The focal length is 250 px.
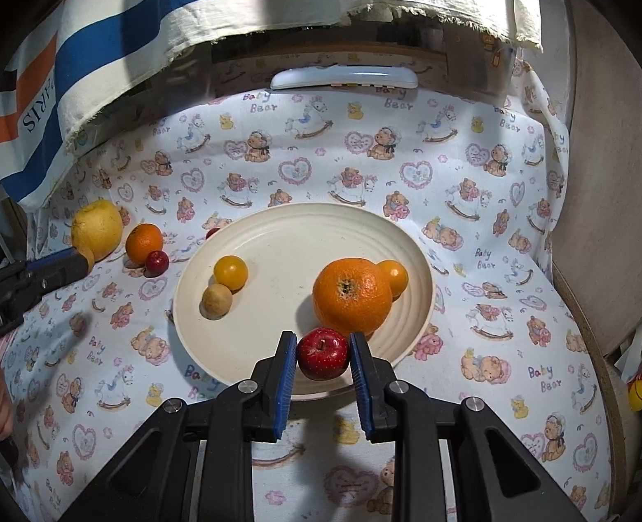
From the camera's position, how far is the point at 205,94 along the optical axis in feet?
0.778

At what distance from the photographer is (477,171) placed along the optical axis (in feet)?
0.737

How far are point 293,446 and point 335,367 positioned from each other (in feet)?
0.198

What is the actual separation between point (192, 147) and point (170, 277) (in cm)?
14.9

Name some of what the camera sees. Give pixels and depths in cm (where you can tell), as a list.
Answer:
- cream plate (281, 225): 25.1 cm
- striped cloth (96, 57)
- tan fruit (216, 301): 17.0 cm
- yellow-orange fruit (394, 276)
- small red apple-like fruit (322, 353): 10.7 cm
- yellow fruit (231, 272): 18.7 cm

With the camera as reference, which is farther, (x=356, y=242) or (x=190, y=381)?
(x=356, y=242)

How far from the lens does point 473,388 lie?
0.444ft

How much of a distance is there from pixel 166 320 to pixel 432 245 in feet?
0.906

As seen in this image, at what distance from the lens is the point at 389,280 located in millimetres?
170

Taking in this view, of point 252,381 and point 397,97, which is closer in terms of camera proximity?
point 252,381

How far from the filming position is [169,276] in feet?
0.742

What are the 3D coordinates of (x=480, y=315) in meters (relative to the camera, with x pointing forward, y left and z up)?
(0.182, -0.137, -0.045)

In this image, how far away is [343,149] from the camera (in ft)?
0.800

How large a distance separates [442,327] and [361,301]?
3.01 inches

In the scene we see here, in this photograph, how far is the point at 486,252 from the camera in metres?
0.252

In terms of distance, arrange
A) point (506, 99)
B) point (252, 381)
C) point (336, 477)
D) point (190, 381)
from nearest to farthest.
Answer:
point (252, 381)
point (336, 477)
point (190, 381)
point (506, 99)

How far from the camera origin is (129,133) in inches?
9.09

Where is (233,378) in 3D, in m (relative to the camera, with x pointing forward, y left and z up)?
(0.126, 0.050, -0.066)
